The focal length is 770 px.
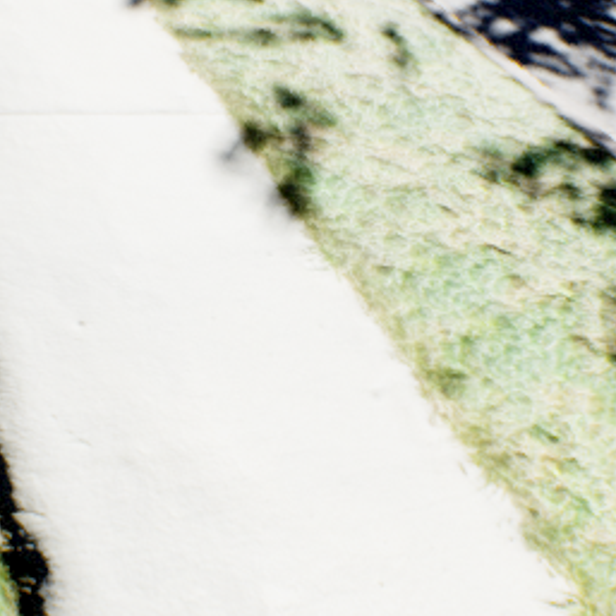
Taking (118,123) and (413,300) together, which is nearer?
(413,300)

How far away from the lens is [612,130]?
443cm

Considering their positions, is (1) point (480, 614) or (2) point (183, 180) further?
(2) point (183, 180)

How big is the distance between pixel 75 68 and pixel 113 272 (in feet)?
4.13

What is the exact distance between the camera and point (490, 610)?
1739 mm

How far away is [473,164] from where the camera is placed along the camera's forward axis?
335cm

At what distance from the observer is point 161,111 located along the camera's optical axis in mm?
2949

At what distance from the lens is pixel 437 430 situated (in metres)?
2.10

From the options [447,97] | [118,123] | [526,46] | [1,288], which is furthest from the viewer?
[526,46]

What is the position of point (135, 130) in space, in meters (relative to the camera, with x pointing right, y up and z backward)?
(-0.65, 0.67, -2.79)

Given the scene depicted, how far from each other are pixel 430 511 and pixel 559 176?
2.11 m

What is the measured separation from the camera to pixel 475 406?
2203 mm

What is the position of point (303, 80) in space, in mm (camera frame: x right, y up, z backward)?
(-32, 1063, -3510)

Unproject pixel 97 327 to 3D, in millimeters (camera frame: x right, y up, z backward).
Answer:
(-566, -46, -2008)

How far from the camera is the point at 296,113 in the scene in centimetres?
324

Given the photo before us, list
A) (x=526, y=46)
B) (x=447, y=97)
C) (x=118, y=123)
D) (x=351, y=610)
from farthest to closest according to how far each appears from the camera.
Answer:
(x=526, y=46) > (x=447, y=97) > (x=118, y=123) > (x=351, y=610)

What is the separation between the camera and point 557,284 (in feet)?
9.22

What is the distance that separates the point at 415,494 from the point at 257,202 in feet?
3.94

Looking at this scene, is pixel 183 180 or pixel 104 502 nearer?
pixel 104 502

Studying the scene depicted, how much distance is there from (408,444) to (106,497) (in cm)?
79

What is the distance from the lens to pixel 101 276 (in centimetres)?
215

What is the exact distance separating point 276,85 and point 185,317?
64.6 inches

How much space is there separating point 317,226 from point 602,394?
1046mm
